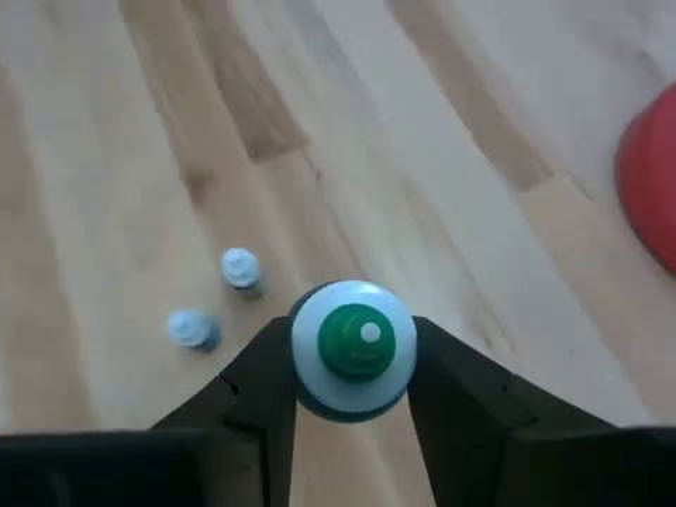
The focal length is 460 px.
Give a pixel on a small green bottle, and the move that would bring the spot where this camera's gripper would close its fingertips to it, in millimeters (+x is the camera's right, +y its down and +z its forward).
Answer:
[349, 349], offset (0, 0, -20)

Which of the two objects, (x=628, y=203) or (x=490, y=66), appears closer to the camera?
(x=628, y=203)

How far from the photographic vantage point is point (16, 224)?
0.271m

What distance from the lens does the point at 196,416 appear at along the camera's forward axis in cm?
6.1

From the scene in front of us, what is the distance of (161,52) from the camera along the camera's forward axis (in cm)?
31.5

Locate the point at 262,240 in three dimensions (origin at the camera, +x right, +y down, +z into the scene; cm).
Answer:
(-4.5, -0.8, 26.8)

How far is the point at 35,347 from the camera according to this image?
24.6cm

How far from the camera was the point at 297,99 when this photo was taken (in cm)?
30.1

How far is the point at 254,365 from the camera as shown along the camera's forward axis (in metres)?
0.078

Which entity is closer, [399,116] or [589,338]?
[589,338]

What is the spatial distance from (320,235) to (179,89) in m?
0.145

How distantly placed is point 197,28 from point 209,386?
1.052ft

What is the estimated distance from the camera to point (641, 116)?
0.281m

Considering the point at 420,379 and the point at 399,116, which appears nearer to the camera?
the point at 420,379

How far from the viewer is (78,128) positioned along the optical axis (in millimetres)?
294

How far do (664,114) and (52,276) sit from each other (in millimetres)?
363

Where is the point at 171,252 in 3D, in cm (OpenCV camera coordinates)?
(-9.9, 0.0, 26.5)

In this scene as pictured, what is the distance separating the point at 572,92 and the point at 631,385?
18.0 centimetres
